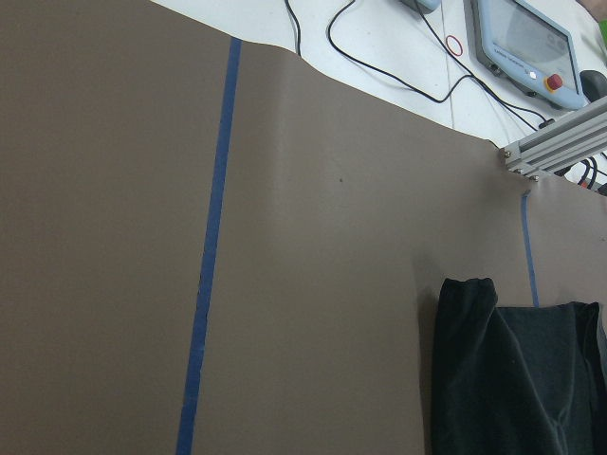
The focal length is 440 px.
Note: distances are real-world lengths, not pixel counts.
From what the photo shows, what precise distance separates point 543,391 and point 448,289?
0.167 meters

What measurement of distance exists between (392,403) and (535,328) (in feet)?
0.742

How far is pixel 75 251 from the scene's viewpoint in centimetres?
29.3

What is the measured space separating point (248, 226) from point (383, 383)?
180 millimetres

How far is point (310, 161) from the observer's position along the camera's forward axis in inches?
16.29

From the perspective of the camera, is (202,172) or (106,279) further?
(202,172)

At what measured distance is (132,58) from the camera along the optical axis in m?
0.354

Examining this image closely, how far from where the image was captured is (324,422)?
13.60 inches

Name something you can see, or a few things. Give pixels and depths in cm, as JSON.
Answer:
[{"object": "pendant", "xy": [526, 43], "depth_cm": 88.2}]

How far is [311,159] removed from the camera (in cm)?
41.4

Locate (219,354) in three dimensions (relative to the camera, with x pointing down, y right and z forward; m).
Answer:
(0.091, -0.061, 0.320)

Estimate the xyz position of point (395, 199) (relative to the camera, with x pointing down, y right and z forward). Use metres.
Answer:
(-0.031, 0.094, 0.454)

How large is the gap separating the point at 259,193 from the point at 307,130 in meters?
0.090

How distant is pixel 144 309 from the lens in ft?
0.997

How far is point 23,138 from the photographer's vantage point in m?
0.298

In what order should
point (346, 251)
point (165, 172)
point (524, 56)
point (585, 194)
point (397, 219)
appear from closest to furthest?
point (165, 172)
point (346, 251)
point (397, 219)
point (585, 194)
point (524, 56)

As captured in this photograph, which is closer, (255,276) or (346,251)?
(255,276)

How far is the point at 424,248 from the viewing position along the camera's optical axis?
45.6 cm
